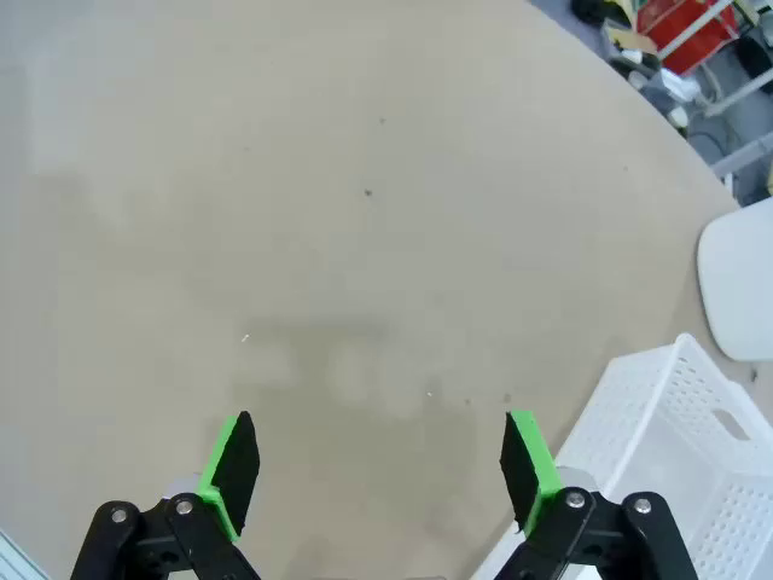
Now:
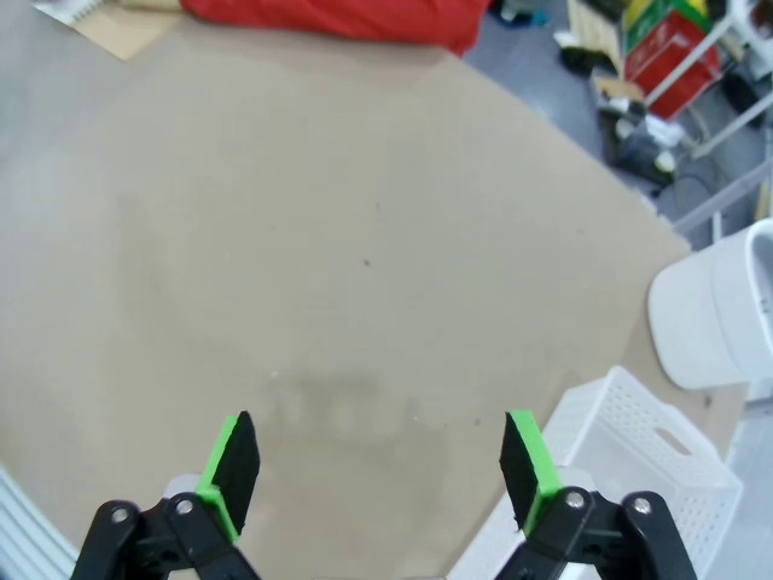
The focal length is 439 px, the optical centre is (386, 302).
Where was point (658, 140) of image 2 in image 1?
[674, 94]
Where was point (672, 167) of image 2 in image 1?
[685, 123]
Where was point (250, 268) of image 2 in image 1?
[219, 204]
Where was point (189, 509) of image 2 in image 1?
on the gripper
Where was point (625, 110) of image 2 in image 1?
[638, 62]
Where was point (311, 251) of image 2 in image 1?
[297, 181]
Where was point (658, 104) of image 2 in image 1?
[672, 59]
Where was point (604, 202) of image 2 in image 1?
[649, 139]
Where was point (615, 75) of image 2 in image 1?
[628, 27]
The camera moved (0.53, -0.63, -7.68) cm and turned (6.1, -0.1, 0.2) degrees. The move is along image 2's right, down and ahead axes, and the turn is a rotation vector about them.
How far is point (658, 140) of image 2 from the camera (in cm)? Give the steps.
Same point in image 1: (674, 94)
Lens distortion: too large to triangulate
Depth by eye: about 140.0 cm
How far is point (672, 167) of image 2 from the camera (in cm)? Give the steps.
Same point in image 1: (685, 123)
Lens distortion: too large to triangulate
Depth by eye: about 157.4 cm
